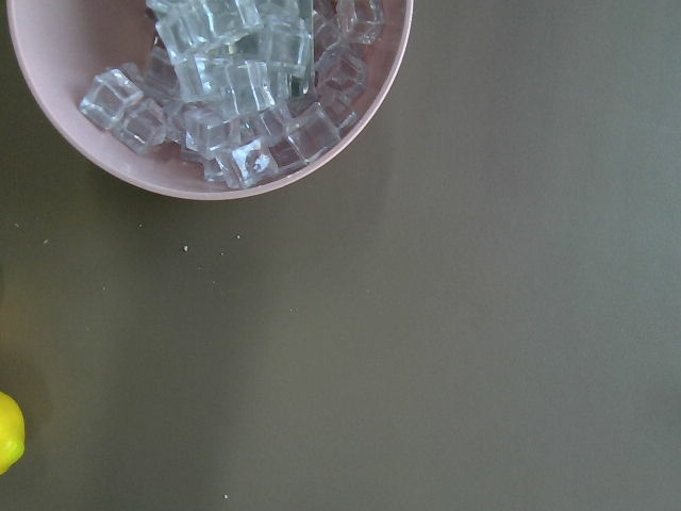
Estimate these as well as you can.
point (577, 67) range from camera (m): 0.325
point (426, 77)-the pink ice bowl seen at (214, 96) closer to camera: pink ice bowl seen at (214, 96)
